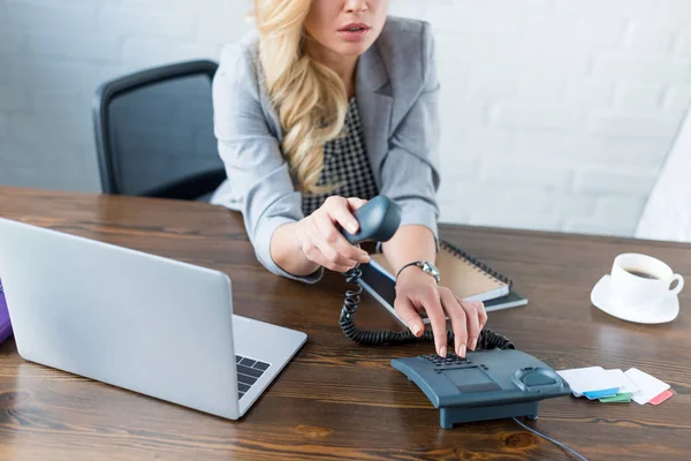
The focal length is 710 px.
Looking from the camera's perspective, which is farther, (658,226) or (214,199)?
(658,226)

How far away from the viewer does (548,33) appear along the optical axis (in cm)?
217

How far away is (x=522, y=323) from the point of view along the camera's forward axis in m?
1.11

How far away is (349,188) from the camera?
4.98 feet

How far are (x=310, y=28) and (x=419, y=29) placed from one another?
0.94 ft

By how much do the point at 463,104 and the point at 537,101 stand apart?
233mm

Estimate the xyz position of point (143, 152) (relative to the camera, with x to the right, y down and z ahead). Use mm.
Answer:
(-480, -185, 1686)

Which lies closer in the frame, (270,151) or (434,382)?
(434,382)

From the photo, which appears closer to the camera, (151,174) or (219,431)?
(219,431)

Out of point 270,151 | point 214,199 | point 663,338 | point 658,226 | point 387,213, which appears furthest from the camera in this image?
point 658,226

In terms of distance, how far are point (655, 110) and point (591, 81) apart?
0.24 m

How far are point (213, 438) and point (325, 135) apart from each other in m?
0.75

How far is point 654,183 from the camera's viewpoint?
2.38 meters

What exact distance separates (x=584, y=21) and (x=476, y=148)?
51 cm

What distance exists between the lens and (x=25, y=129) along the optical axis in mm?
2451

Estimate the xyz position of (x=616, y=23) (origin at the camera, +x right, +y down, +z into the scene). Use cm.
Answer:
(82, -63, 215)

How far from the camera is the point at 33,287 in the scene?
89 cm

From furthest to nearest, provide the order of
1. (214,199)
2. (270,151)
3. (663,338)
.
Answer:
(214,199) > (270,151) > (663,338)

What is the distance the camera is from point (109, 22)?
226 centimetres

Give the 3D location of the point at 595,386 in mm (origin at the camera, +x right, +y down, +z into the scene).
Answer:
(336, 209, 953)

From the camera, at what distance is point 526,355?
0.96 metres

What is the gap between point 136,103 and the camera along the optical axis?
167 cm

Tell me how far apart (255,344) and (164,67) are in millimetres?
918
